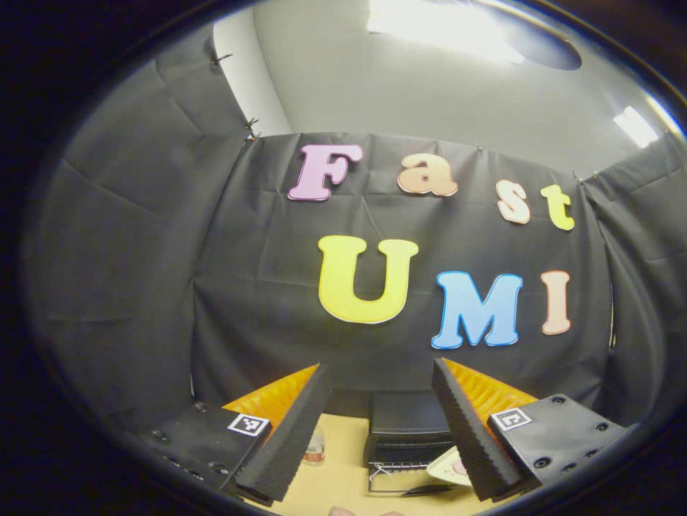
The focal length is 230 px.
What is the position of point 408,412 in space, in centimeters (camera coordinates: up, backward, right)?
(-46.2, -45.5, 15.5)

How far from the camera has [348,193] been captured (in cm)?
92.2

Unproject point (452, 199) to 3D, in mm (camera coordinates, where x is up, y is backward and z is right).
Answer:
(285, -858, 453)

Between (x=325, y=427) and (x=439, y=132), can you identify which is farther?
(x=439, y=132)

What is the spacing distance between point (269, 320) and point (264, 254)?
0.900 ft

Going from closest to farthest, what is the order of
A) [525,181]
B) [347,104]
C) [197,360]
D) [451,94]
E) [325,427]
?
[325,427] → [197,360] → [525,181] → [451,94] → [347,104]

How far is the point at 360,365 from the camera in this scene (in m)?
0.693

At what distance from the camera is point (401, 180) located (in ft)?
2.992

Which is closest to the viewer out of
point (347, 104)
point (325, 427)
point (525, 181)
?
point (325, 427)

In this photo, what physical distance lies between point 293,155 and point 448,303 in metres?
1.019

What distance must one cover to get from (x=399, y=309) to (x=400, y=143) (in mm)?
902

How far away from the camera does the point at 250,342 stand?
0.723 m

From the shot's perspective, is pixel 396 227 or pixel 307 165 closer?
pixel 396 227

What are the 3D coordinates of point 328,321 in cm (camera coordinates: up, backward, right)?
(-23.9, -73.9, -5.3)

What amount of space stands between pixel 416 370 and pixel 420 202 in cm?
72.7

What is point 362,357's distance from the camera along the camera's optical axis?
70.0cm

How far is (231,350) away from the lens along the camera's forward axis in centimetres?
71.9

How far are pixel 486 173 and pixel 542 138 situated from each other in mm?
1821

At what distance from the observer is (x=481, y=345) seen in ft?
2.156

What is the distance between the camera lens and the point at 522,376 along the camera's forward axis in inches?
22.64

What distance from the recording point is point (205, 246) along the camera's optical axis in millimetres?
807

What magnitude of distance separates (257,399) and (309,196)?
0.922 metres

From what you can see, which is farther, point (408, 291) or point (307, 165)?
point (307, 165)
